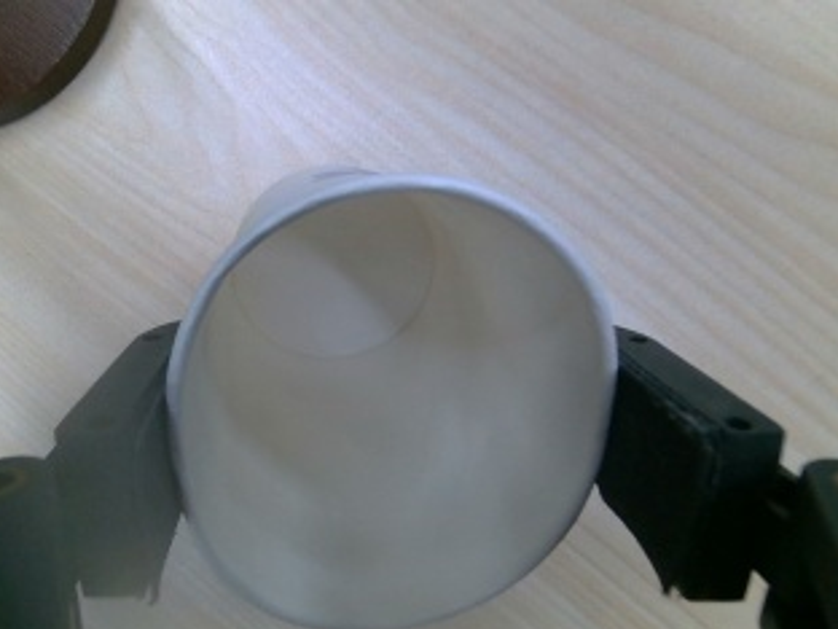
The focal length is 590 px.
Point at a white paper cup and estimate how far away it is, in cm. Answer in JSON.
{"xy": [393, 361], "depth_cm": 15.3}
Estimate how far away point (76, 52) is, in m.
0.162
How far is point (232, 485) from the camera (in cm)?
9.0
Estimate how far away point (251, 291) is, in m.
0.162
